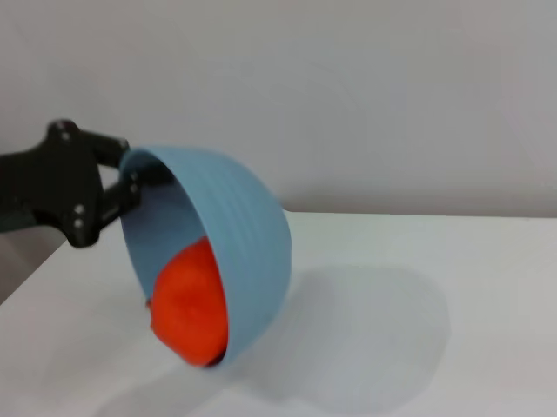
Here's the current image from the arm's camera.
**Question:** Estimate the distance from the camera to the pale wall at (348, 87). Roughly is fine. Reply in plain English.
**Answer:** Maybe 506 mm.

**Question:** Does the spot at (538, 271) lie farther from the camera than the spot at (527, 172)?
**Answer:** No.

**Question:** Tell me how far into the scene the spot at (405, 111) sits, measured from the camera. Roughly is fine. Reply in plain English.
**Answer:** About 501 mm.

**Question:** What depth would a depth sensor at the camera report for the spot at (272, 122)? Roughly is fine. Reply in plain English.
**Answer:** It's 578 mm away.

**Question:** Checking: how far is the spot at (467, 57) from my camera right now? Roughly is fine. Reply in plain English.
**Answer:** Roughly 441 mm.

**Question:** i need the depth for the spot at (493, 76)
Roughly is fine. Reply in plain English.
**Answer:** 444 mm.

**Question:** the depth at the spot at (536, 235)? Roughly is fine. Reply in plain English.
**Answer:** Its depth is about 432 mm.

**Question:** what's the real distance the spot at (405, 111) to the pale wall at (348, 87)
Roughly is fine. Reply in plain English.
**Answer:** I get 58 mm.

